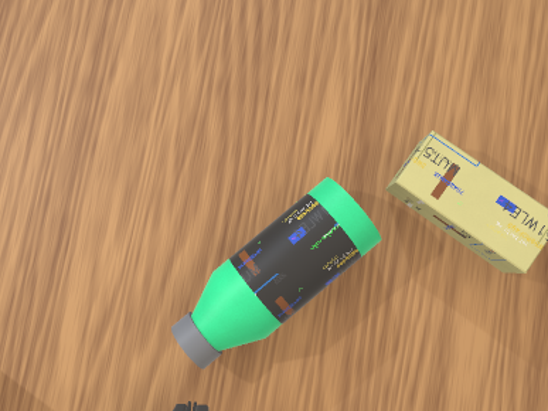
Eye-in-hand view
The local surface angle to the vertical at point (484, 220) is 90°.
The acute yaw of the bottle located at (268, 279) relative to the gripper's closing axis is 42°.
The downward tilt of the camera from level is 84°.
